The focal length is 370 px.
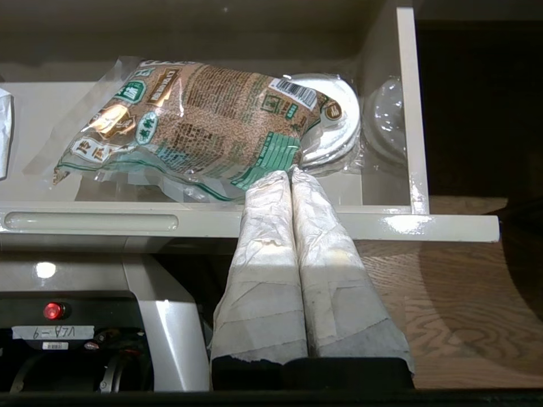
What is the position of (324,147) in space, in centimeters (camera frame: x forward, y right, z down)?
(31.4, 4.4, -4.7)

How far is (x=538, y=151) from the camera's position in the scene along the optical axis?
0.87 m

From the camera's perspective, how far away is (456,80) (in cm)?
90.7

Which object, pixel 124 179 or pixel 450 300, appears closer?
pixel 124 179

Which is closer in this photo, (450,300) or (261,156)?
(261,156)

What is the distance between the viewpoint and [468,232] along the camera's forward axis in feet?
0.64

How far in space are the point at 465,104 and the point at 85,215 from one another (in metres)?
0.93

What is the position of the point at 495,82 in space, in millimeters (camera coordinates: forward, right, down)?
(910, 540, -294)

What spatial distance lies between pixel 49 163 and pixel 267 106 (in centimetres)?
17.0

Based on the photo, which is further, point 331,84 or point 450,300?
point 450,300

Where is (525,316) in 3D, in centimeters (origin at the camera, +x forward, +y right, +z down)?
(79.0, 53.2, 23.8)

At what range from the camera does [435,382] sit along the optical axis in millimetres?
763

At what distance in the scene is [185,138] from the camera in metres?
0.27

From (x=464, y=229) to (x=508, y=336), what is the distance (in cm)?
75.1

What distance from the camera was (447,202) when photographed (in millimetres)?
831

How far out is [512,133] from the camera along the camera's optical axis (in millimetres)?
878

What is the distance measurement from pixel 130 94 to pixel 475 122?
0.85m

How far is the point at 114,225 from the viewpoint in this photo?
19.3 cm

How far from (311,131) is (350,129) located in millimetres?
46

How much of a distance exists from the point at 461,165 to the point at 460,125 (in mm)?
98

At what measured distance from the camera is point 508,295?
79.9cm
